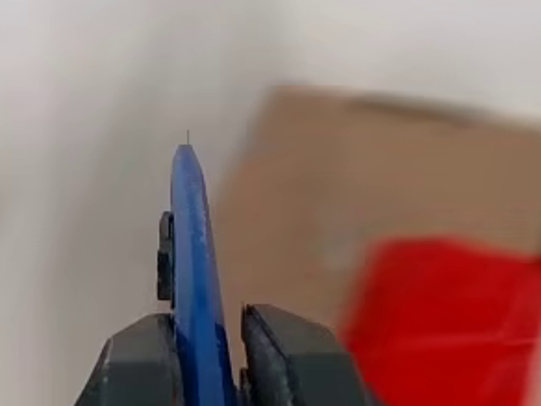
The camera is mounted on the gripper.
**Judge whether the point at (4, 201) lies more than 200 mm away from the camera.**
yes

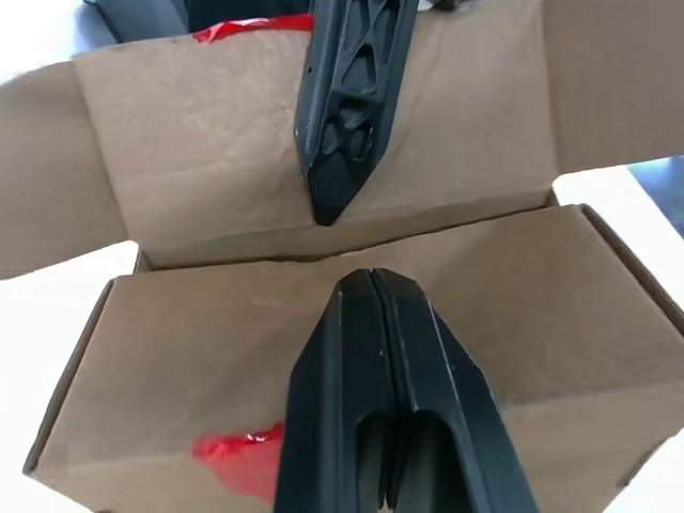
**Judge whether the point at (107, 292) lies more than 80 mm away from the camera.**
yes

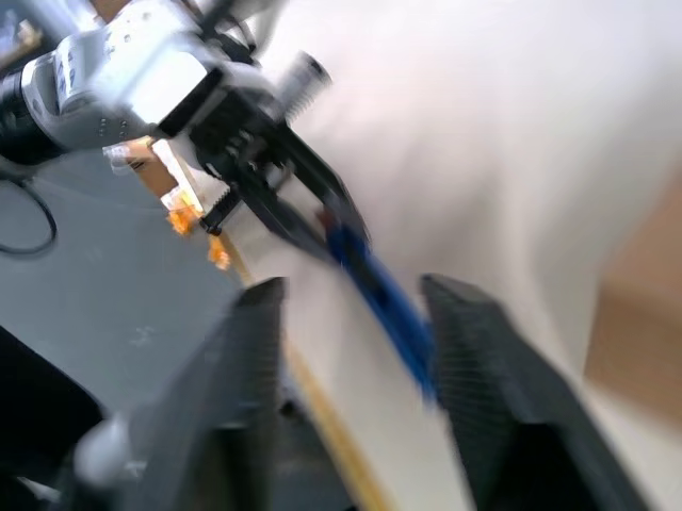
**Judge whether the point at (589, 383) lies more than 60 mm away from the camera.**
yes

